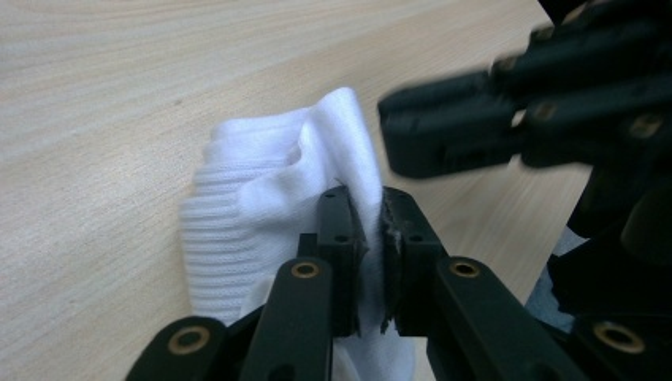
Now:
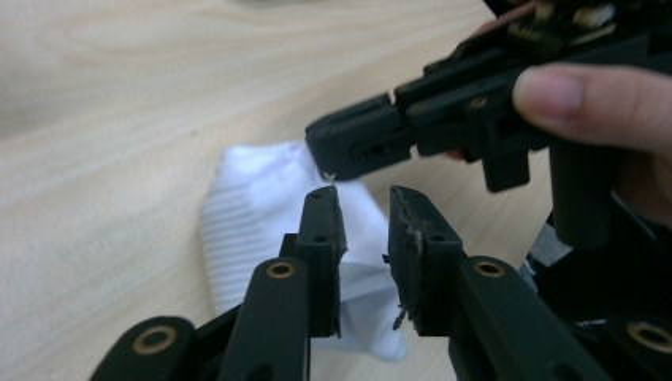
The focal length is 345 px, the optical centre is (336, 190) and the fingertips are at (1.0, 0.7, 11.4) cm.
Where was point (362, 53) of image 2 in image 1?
[381, 13]
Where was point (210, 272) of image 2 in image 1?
[193, 280]
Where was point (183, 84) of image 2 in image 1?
[165, 41]
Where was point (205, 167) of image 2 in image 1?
[191, 146]
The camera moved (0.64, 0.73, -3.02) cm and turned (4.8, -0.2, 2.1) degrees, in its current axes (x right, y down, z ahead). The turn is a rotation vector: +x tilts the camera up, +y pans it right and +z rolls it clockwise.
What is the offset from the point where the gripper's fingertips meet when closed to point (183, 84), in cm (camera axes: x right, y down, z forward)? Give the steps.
Match in image 1: (165, 41)
Lens distortion: small
With the camera's turn undone = (165, 41) rotated by (-4.8, 0.2, -2.1) degrees = (167, 80)
Parallax in x = 167 - 183 = -16 px
Pixels from centre = 167 - 336 = -169 px
Depth = (focal length * move right - pixels from centre * move ahead) / parallax = (345 * 0.64 - (-169) * (-3.02)) / (-16) = (220.8 - 510.38) / (-16) = -289.58 / (-16) = 18.1 cm
Right of the camera = (x - centre x) * depth / focal length = (183 - 336) * 18.1 / 345 = -8.0 cm
Down from the camera = (y - centre y) * depth / focal length = (84 - 190) * 18.1 / 345 = -5.6 cm
From the fingertips = (right, down, depth) - fingertips = (-8.0, -5.6, 18.1) - (1.0, 0.7, 11.4) = (-9.0, -6.3, 6.7) cm
Would closing now pinch that exact spot? no
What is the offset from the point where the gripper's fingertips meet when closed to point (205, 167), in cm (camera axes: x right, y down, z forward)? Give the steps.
Match in image 1: (191, 146)
Lens distortion: small
With the camera's turn undone = (191, 146) rotated by (-4.8, 0.2, -2.1) degrees = (192, 180)
Parallax in x = 192 - 205 = -13 px
Pixels from centre = 192 - 336 = -144 px
Depth = (focal length * move right - pixels from centre * move ahead) / parallax = (345 * 0.64 - (-144) * (-3.02)) / (-13) = (220.8 - 434.88) / (-13) = -214.08 / (-13) = 16.5 cm
Right of the camera = (x - centre x) * depth / focal length = (205 - 336) * 16.5 / 345 = -6.3 cm
Down from the camera = (y - centre y) * depth / focal length = (167 - 190) * 16.5 / 345 = -1.1 cm
From the fingertips = (right, down, depth) - fingertips = (-6.3, -1.1, 16.5) - (1.0, 0.7, 11.4) = (-7.3, -1.8, 5.1) cm
Would closing now pinch that exact spot? no
